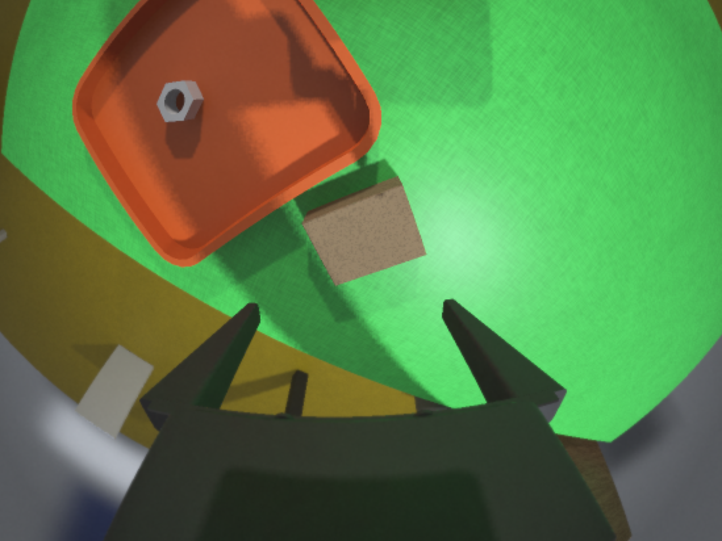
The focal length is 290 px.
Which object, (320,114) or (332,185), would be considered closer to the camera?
(320,114)

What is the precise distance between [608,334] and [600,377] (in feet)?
0.461

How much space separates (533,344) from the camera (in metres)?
0.325

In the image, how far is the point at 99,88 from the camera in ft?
0.512

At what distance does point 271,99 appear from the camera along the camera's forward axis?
0.601 feet

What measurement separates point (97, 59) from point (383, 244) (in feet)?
1.009

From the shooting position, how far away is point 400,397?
162.0cm

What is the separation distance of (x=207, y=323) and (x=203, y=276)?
125.3cm

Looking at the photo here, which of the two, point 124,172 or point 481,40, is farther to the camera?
point 124,172

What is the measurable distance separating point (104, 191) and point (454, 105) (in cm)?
34.9

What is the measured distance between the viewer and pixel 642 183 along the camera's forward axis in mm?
206

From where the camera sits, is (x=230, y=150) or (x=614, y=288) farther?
(x=614, y=288)

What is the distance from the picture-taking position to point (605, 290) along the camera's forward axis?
0.925 feet

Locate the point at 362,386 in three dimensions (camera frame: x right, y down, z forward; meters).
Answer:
(0.009, 0.661, 1.559)

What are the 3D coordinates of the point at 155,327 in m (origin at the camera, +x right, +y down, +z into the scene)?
(-1.183, 0.340, 1.365)

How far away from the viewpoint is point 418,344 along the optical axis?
317mm

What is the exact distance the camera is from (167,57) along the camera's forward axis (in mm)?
154
